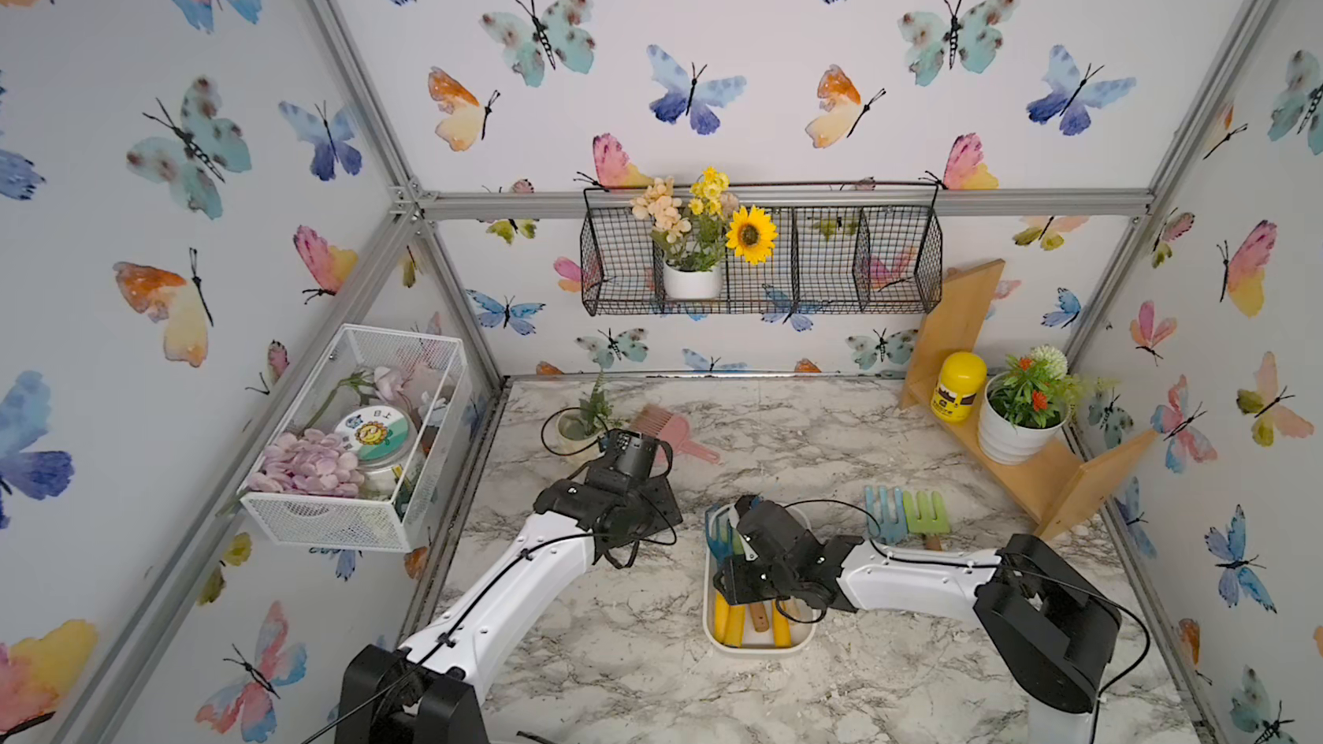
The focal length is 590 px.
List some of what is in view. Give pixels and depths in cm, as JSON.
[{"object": "white pot red flowers", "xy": [1025, 403], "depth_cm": 88.5}, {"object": "yellow jar", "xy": [963, 373], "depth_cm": 99.5}, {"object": "wooden corner shelf", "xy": [1049, 492], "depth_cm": 95.6}]
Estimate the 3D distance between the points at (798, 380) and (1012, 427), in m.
0.48
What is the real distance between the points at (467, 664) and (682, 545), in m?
0.57
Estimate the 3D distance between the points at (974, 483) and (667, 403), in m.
0.61
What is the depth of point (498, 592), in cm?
48.7
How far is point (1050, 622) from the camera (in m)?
0.52
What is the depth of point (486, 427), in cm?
121.7
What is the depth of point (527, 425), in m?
1.16
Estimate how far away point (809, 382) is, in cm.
123.9
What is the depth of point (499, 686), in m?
0.85
